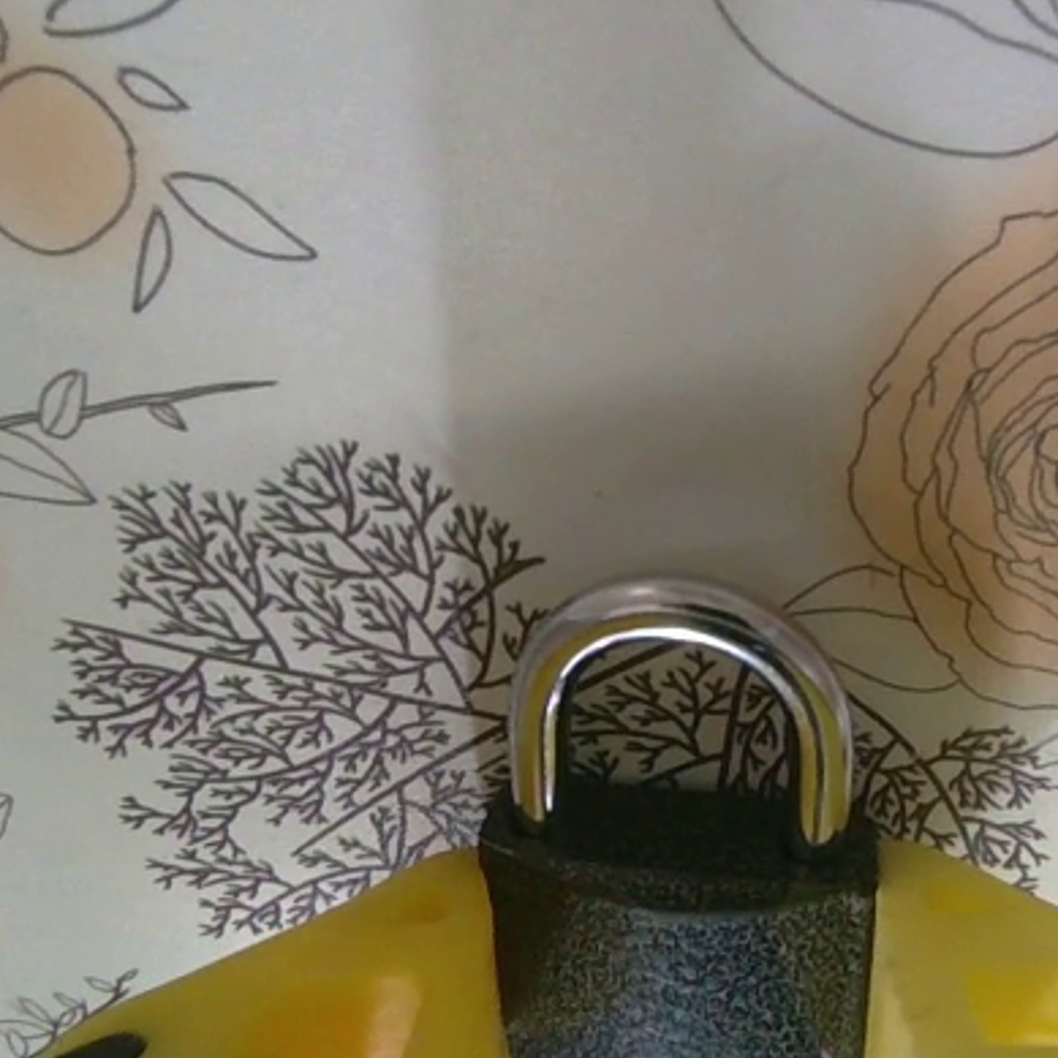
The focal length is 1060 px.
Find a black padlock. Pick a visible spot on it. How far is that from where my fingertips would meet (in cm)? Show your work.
Where the fingertips would meet: at (693, 908), depth ≈ 9.4 cm
Black padlock: at (678, 958), depth ≈ 8.2 cm
Ahead = object depth − fingertip depth = 8.2 − 9.4 = -1.2 cm
Right of the fingertips ≈ -0.1 cm
Down from the fingertips ≈ -0.1 cm
Straight-line distance = √(ahead² + right² + down²) = √((-1.2)² + (-0.1)² + (-0.1)²) = 1.2 cm
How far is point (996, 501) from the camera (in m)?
0.078
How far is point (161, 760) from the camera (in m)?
0.094
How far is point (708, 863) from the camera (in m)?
0.082
